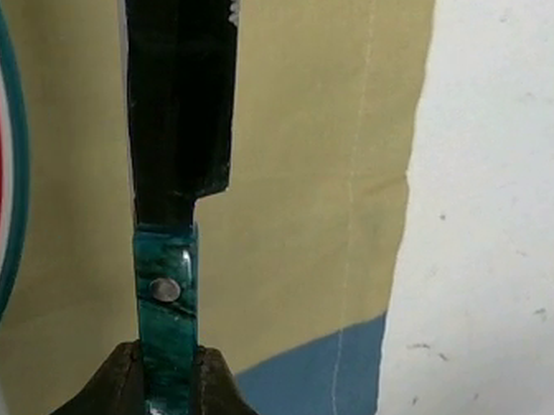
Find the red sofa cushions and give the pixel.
I can't find the red sofa cushions in this picture.
Of the spot at (488, 256) and the spot at (342, 142), which one is farther from the camera? Answer in a sentence.
The spot at (488, 256) is the more distant one.
farther from camera: the dark serrated blade at (178, 51) than the spot at (447, 13)? Yes or no?
No.
